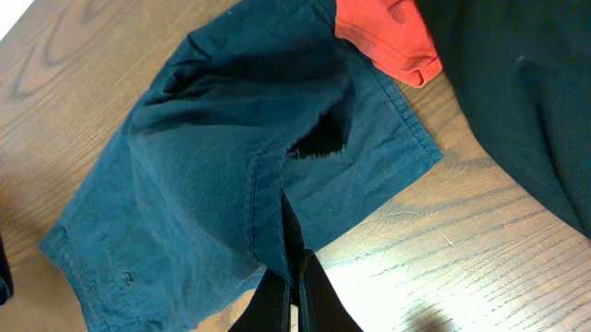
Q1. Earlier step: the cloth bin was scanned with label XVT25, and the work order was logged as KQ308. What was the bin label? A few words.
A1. The label was XVT25

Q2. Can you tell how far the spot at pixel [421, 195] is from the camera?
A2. 0.286 m

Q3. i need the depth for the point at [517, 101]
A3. 0.252 m

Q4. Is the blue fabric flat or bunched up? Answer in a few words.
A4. Partly bunched up

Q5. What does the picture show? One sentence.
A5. A dark gripper is over a rumpled blue cloth on a wooden surface, with red and dark fabric nearby.

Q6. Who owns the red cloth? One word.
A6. Unknown

